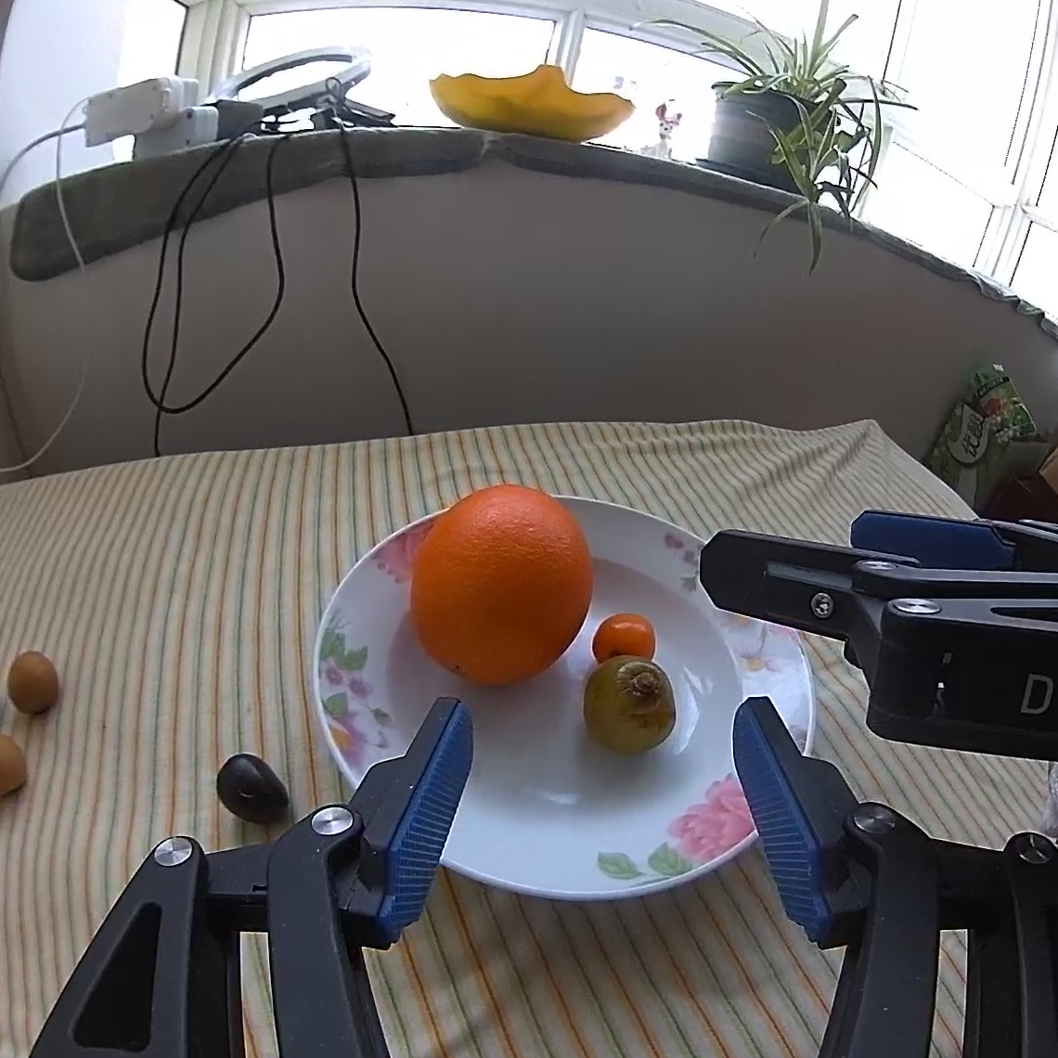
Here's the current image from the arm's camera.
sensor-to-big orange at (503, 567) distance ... 17.6 cm
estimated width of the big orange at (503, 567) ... 6.0 cm
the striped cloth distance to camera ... 12.7 cm
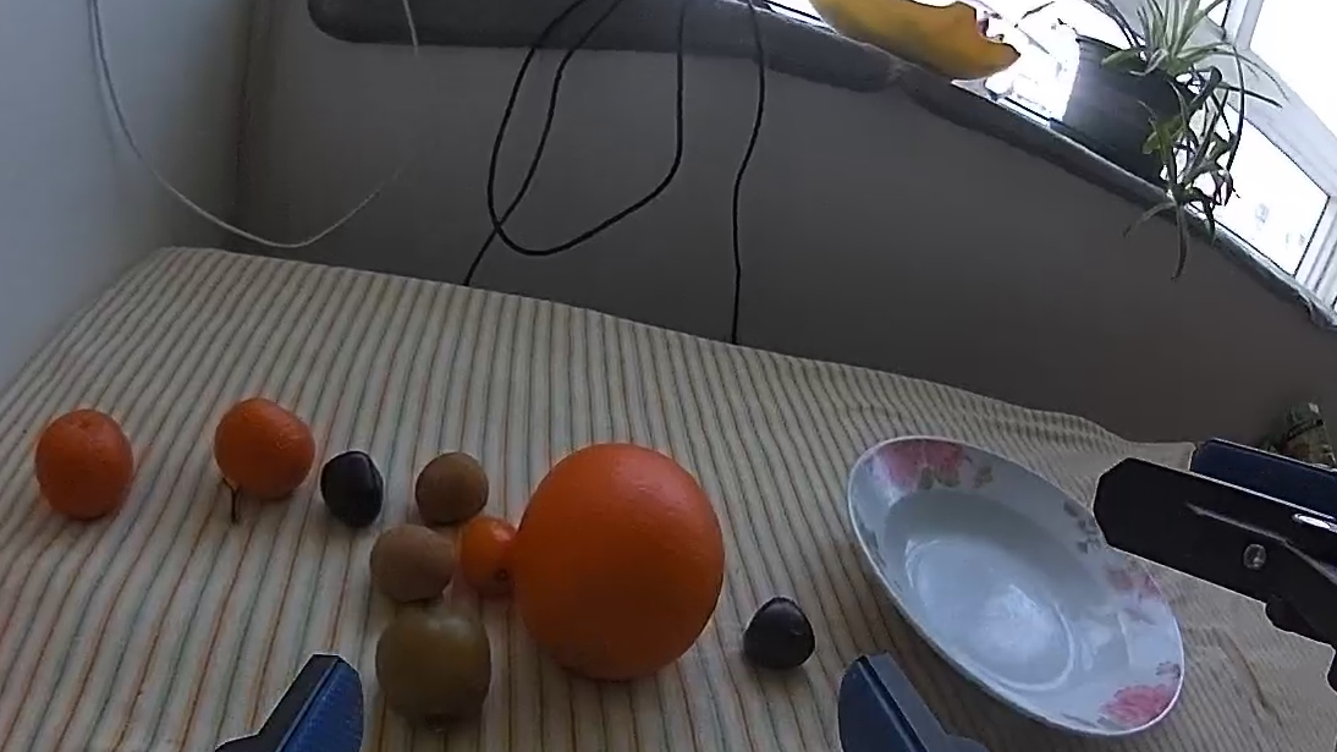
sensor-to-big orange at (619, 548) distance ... 20.6 cm
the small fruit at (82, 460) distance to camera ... 21.2 cm
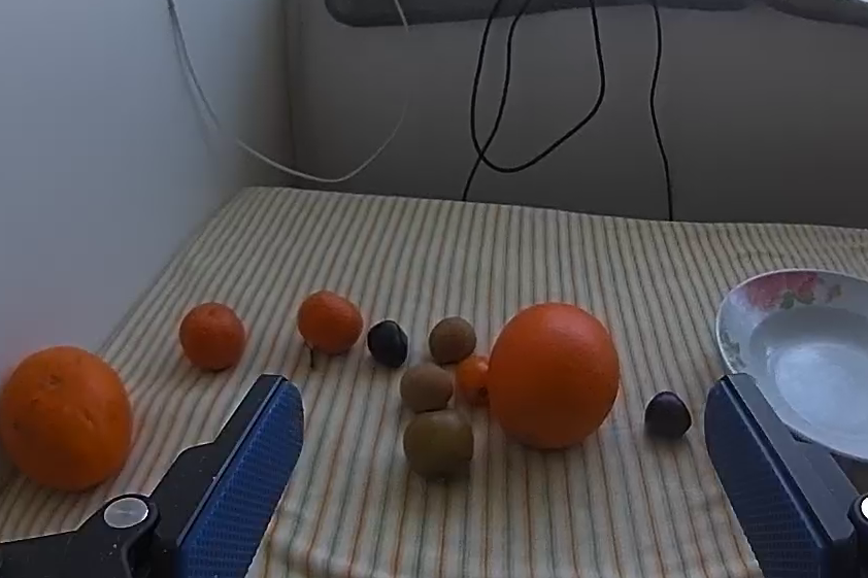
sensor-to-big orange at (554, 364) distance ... 28.1 cm
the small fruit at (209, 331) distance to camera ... 32.0 cm
